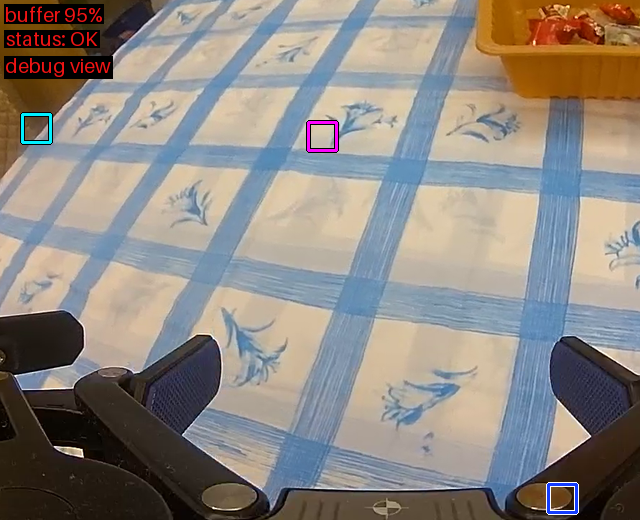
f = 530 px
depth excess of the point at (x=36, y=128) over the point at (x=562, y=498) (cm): 136.3
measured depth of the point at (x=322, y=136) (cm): 46.1
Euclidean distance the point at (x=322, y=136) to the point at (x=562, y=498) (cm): 42.8
